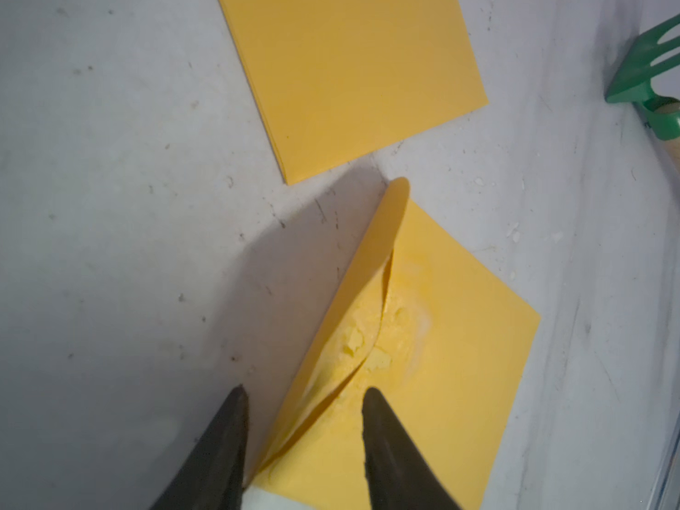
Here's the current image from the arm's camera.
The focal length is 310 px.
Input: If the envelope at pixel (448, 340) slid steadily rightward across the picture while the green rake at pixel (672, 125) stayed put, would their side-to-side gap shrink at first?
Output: Yes
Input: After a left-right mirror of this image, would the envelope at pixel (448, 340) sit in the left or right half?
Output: Left
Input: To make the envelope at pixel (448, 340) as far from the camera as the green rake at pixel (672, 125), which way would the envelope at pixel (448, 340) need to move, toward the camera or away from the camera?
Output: Away from the camera
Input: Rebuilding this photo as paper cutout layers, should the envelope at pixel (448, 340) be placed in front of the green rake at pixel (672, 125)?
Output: Yes
